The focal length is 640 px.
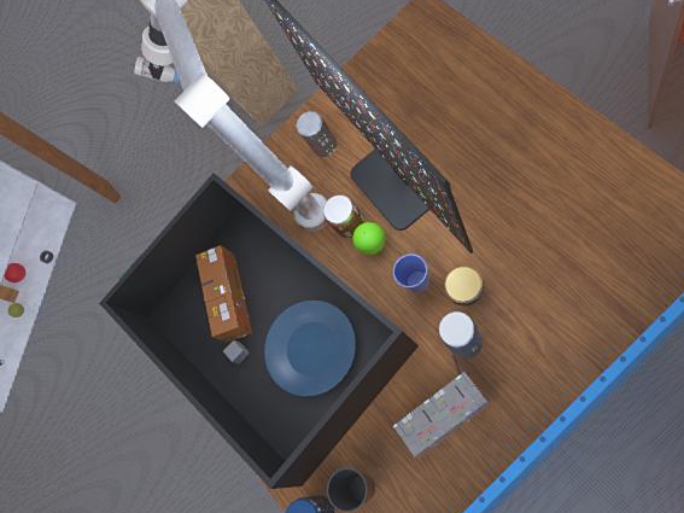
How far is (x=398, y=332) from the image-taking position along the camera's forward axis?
126.2cm

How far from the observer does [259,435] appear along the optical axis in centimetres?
145.8

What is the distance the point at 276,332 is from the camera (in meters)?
1.507

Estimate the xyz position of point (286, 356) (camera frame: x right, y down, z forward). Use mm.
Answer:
(-129, 234, 1495)

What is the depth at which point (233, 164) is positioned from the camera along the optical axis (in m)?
2.628

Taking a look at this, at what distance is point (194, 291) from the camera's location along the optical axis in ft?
5.346

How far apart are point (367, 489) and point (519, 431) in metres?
0.333

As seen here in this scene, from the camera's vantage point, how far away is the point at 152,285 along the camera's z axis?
158.2 centimetres

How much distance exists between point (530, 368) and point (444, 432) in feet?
0.754

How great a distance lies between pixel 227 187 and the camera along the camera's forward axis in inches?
58.71

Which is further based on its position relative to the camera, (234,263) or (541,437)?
(234,263)

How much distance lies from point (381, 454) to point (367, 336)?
0.261 metres

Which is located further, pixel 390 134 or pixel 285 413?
pixel 285 413

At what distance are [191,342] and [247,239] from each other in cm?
28.8

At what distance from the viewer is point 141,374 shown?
2.460m

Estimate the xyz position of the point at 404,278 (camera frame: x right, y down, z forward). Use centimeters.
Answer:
(14.3, 4.9, 144.6)

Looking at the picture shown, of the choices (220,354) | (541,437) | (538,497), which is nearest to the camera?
(541,437)
